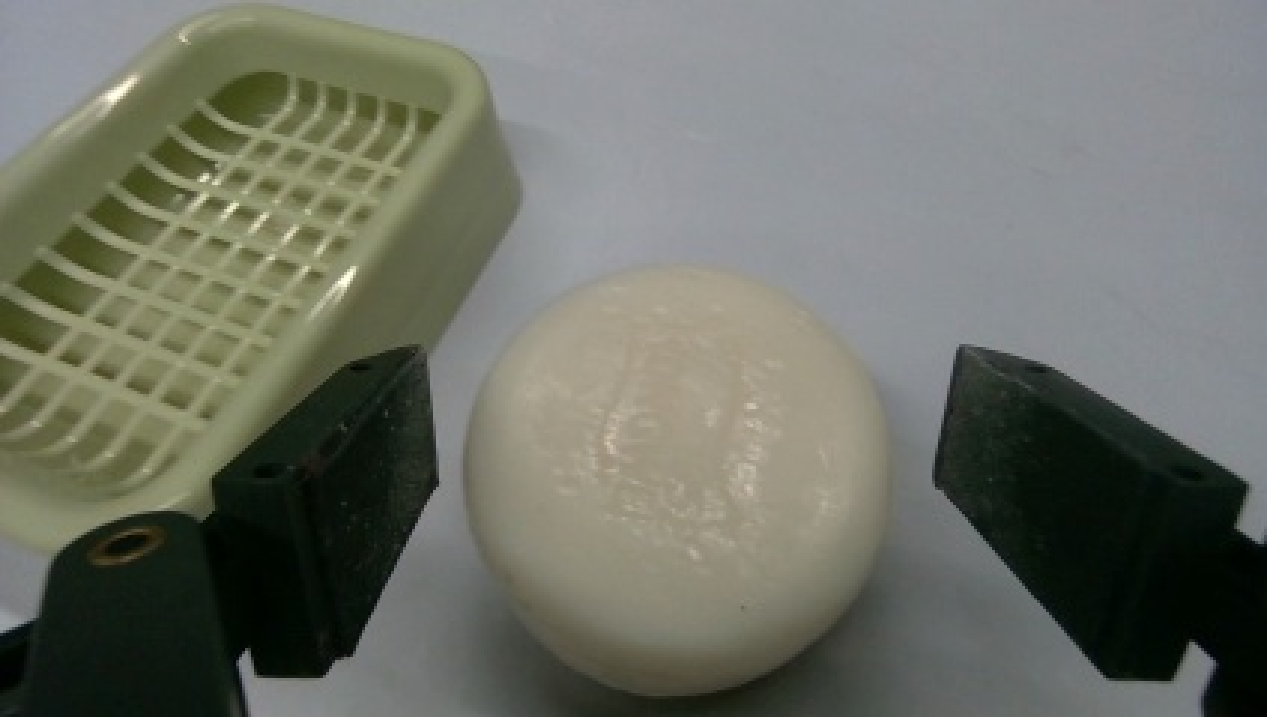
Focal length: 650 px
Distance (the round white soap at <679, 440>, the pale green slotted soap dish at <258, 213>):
11.5 centimeters
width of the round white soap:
6.1 centimeters
